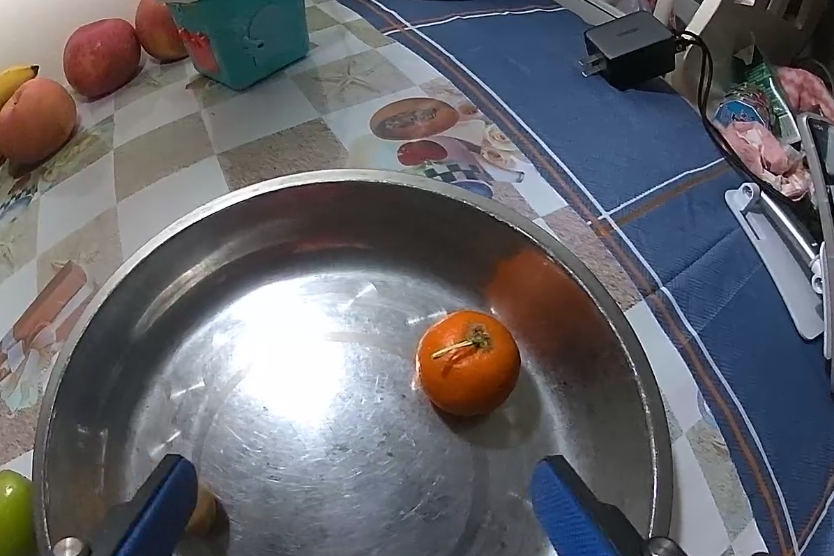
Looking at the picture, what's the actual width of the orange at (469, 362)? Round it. approximately 4 cm
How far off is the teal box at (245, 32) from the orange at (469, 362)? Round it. approximately 24 cm
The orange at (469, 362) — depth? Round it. approximately 13 cm
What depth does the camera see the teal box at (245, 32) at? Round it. approximately 21 cm
